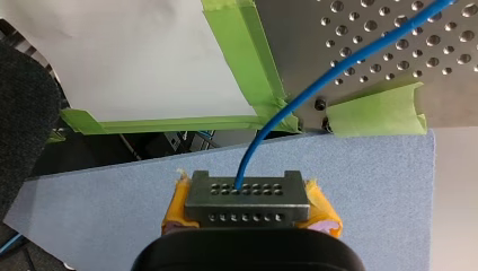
Query: The green tape at (379,114) — real length (centimetres)? Answer in JSON.
Result: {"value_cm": 7.4}
Query: distance the green tape at (379,114) and the grey-blue board at (88,212)
In centimetres, please. Answer in JSON.
Result: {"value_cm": 42.1}
Query: how far away is the white sheet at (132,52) from the camera in this shot
In centimetres, please. Answer in JSON.
Result: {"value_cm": 34.0}
